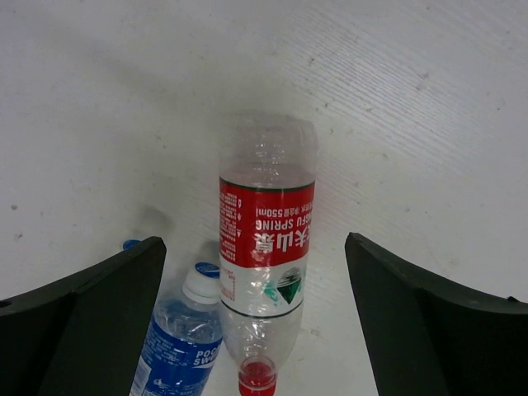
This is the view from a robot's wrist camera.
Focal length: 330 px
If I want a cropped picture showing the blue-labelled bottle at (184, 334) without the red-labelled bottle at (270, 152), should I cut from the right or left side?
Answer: right
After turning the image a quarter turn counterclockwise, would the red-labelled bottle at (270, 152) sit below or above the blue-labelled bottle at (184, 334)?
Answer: above
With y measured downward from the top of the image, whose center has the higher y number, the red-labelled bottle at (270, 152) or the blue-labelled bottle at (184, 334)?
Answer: the blue-labelled bottle
